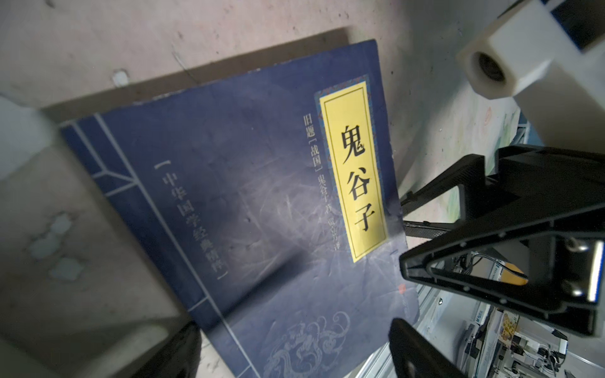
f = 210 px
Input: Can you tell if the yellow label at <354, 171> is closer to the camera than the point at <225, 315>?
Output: nope
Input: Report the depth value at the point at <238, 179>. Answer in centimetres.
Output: 8 cm
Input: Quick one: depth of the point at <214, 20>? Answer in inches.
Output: 3 in
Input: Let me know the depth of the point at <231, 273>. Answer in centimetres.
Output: 9 cm
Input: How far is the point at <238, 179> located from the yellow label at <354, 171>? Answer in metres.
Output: 0.06 m
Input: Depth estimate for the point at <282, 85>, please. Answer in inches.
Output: 3 in
